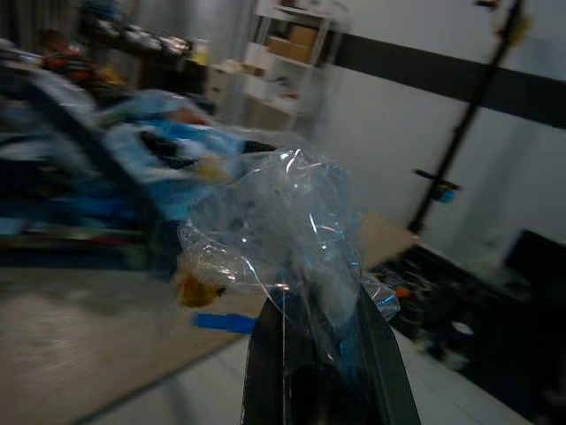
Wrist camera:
measured depth of the surface at x=223, y=240 (cm) = 10.6
the surface at x=133, y=169 depth (cm) = 32.2
Euclidean the surface at x=129, y=178–the surface at x=56, y=330 (cm) = 13.2
camera depth of the surface at x=56, y=330 (cm) = 23.5
